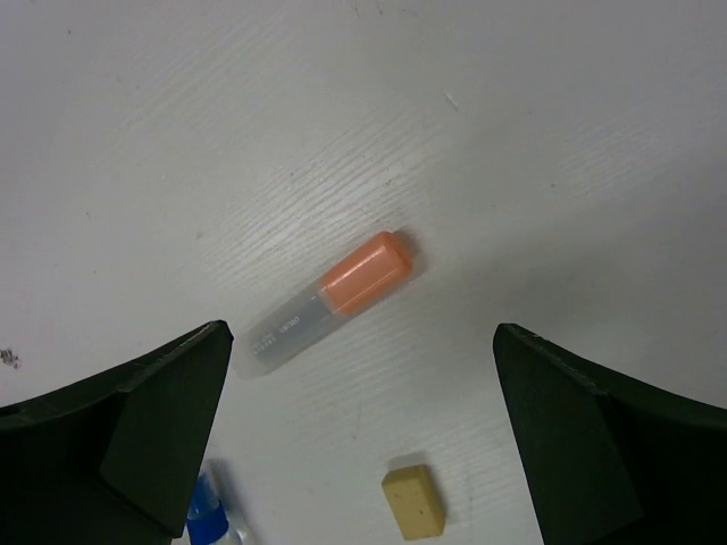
Prompt: Rotate the picture so its left edge becomes the top. Is the blue-capped bottle located at x=207, y=512 now above or below the orange highlighter located at x=331, y=300?
Response: above

Prompt: If this photo were mirrored side-to-side, on which side of centre would the blue-capped bottle located at x=207, y=512 be: left or right?
Response: right

